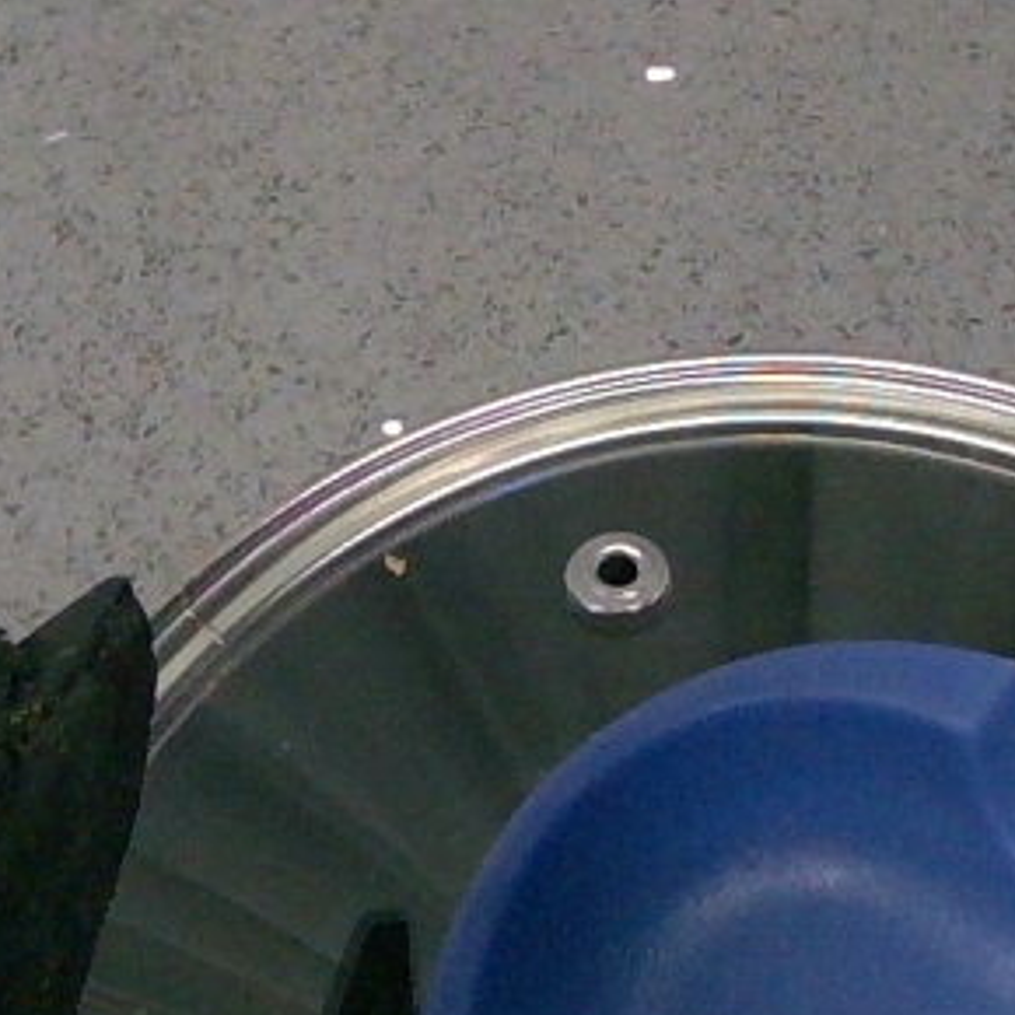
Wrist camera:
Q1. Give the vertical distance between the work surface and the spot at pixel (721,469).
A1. approximately 8.7 centimeters

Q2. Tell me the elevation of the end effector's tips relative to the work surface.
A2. approximately 12.7 centimeters

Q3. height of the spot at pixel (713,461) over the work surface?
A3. approximately 8.9 centimeters

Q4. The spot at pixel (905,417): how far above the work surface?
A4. approximately 9.2 centimeters

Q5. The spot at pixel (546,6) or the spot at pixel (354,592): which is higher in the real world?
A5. the spot at pixel (354,592)

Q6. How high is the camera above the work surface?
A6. approximately 22.0 centimeters

